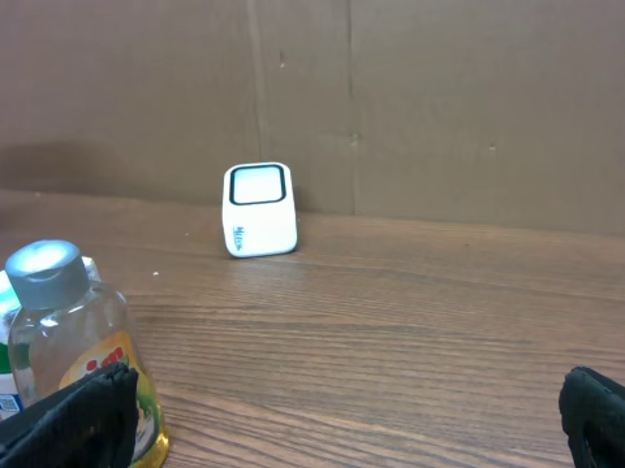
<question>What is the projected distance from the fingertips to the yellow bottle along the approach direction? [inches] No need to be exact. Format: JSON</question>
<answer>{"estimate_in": 4}</answer>
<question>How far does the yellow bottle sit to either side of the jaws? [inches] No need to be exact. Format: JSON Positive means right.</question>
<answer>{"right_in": -6}</answer>
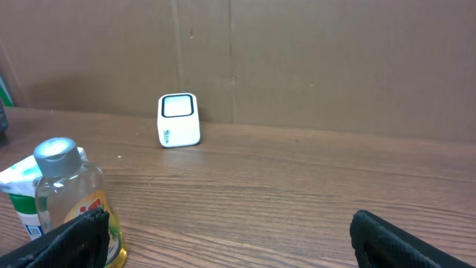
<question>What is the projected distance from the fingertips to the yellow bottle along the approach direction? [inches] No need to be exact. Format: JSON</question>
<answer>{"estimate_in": 4}</answer>
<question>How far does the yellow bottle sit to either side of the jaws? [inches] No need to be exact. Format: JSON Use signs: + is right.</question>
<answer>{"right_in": -6}</answer>
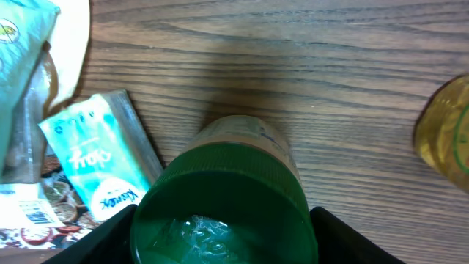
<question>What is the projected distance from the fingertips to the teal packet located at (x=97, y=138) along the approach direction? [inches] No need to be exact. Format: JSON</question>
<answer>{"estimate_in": 2}</answer>
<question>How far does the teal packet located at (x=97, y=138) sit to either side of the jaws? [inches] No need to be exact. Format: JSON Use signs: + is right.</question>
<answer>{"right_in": -3}</answer>
